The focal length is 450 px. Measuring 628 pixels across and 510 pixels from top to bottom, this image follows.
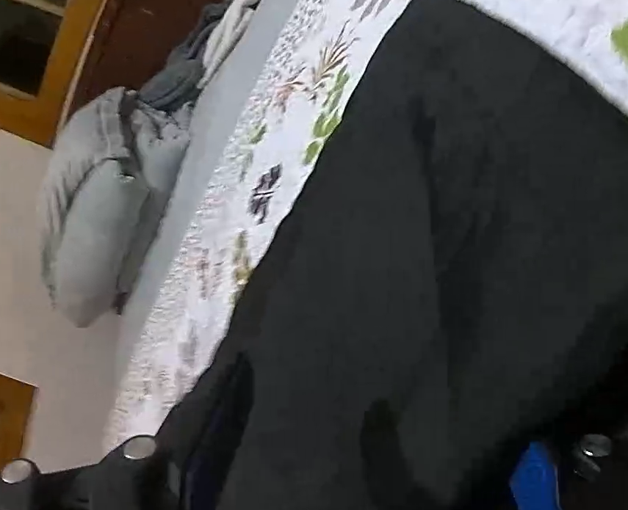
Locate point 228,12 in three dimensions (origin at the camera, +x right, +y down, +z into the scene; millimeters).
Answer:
(-289, -765, 1272)

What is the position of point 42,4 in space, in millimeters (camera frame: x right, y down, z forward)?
(-1439, -1251, 1749)

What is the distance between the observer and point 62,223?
4.694 feet

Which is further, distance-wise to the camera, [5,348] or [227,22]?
[5,348]

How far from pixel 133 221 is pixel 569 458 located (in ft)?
4.865

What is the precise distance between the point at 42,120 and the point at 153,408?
2.059 m

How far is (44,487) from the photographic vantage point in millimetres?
68

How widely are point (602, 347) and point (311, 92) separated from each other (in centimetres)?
38.6

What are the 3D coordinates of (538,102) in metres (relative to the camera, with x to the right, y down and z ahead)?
(0.076, -0.053, 0.135)

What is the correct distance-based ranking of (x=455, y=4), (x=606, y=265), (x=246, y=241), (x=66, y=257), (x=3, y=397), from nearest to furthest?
1. (x=606, y=265)
2. (x=455, y=4)
3. (x=246, y=241)
4. (x=66, y=257)
5. (x=3, y=397)

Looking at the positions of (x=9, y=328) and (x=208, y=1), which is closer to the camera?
(x=208, y=1)

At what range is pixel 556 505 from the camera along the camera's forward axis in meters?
0.063

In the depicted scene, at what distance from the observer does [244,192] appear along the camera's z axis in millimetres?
547

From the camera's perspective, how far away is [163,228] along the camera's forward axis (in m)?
1.340

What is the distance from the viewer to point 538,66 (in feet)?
0.458

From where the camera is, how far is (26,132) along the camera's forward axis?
2.108 meters

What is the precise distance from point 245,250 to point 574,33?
0.375 m

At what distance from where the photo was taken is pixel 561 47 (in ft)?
0.441

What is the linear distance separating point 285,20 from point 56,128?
1955 millimetres

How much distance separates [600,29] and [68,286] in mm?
1730

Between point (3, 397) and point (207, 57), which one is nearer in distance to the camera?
point (207, 57)

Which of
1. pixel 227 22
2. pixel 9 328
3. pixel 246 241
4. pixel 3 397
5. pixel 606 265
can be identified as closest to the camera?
pixel 606 265

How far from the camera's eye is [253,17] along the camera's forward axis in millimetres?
1185
